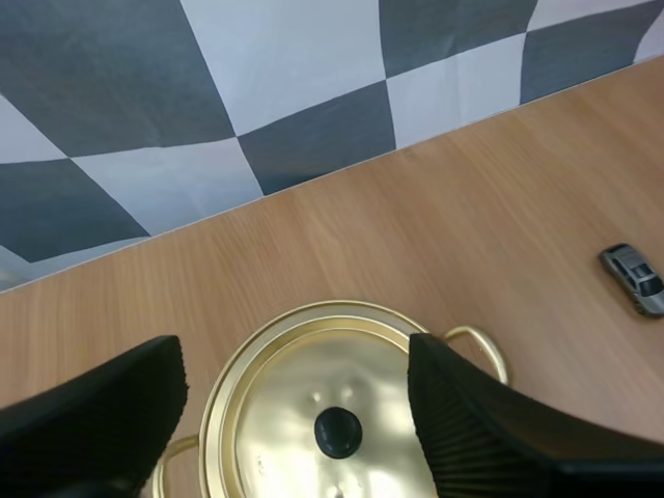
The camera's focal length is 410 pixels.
> Report the depth value at the black knob @ column 339, row 433.
219 mm
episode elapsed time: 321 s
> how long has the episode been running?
The episode has been running for 321 s.
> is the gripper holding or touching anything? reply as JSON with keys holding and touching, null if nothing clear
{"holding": null, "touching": null}
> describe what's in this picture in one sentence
A robot gripper's dark fingers are over a gold round lid with a black knob on a wooden surface, with a small grey toy car to the right and a checkered cloth along the top.
> Work out how far the thin gold lid @ column 297, row 398 is from the camera's viewpoint.
266 mm
> how far the thin gold lid @ column 297, row 398 from the spot at column 457, row 233
217 mm
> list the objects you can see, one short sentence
A gold lid with a black knob and side handles, a small toy car, a checkered cloth, a wooden surface and two dark gripper fingers.
